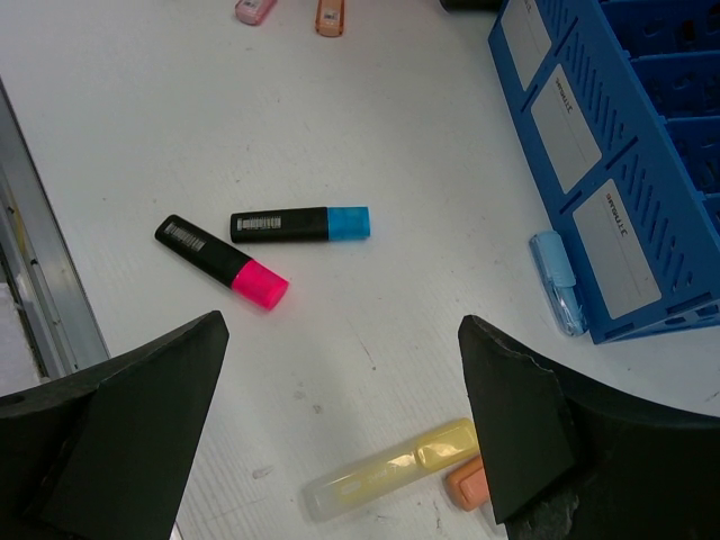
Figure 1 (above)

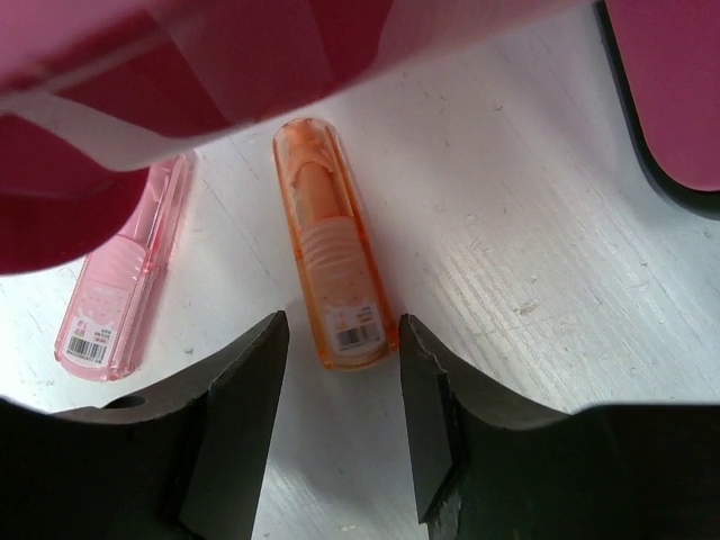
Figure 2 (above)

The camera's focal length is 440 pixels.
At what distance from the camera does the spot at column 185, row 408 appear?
6.9 cm
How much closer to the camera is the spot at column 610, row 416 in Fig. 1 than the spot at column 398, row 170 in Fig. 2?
8.2 cm
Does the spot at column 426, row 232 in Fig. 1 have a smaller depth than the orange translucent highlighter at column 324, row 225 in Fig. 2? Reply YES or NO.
NO
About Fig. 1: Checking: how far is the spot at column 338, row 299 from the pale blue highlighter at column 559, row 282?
17.1 cm
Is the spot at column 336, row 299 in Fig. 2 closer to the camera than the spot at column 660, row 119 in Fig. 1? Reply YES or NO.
YES
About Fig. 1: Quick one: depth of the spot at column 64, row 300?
31.5 cm
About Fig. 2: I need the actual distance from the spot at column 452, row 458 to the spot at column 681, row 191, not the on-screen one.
11.6 cm
